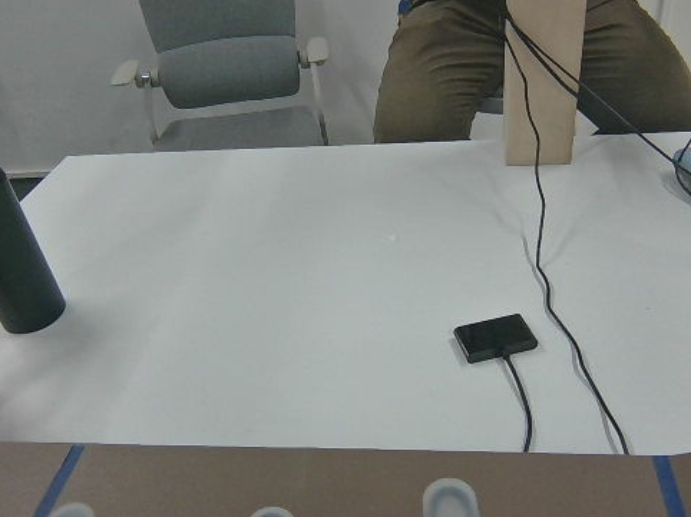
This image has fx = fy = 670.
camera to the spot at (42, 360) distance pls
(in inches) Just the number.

28.7

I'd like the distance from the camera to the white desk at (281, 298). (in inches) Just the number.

30.4

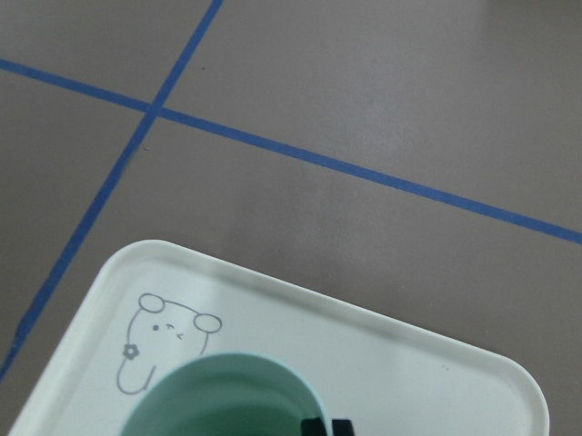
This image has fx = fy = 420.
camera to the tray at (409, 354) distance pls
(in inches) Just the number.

9.9

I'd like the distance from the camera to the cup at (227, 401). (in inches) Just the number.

8.0

